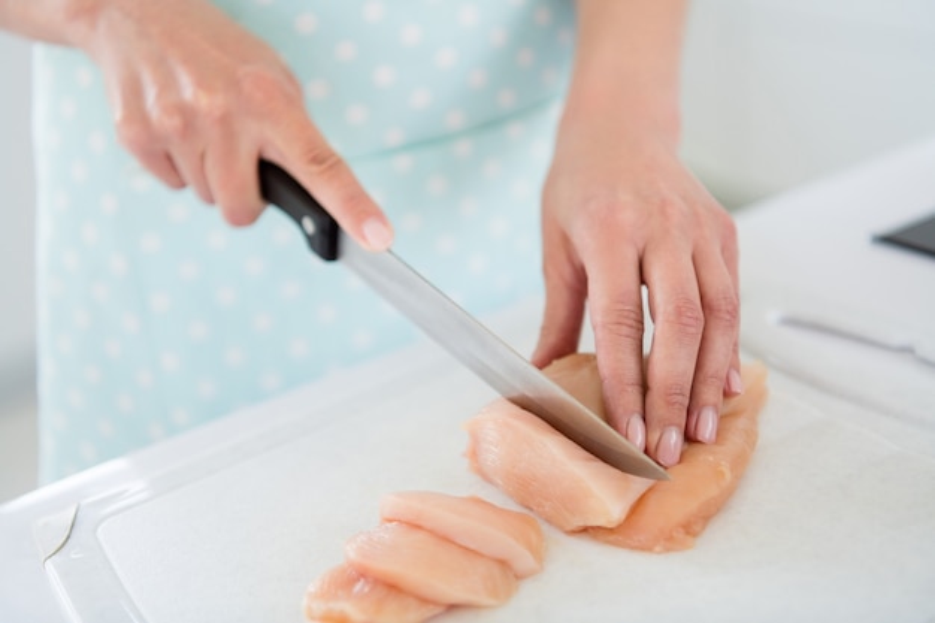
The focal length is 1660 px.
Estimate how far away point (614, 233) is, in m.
0.830
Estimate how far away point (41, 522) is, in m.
0.794
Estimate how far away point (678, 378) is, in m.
0.784
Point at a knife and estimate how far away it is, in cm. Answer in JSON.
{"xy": [454, 327], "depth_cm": 80.1}
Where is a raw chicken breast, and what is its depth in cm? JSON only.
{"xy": [696, 478], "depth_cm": 76.6}
